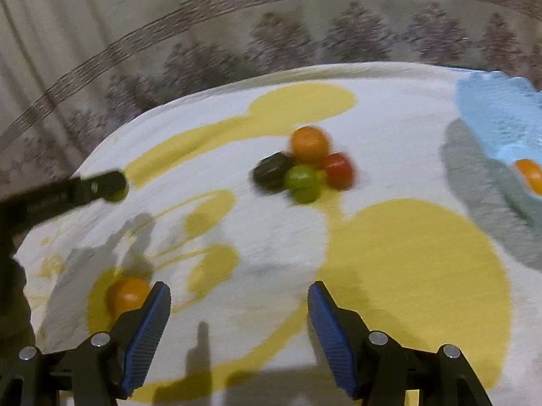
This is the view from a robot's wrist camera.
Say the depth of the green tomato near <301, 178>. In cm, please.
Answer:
approximately 20 centimetres
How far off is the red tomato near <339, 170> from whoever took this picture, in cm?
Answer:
approximately 19 centimetres
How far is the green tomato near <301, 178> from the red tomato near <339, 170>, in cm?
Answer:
approximately 3 centimetres
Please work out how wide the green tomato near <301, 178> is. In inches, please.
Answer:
approximately 1 inch
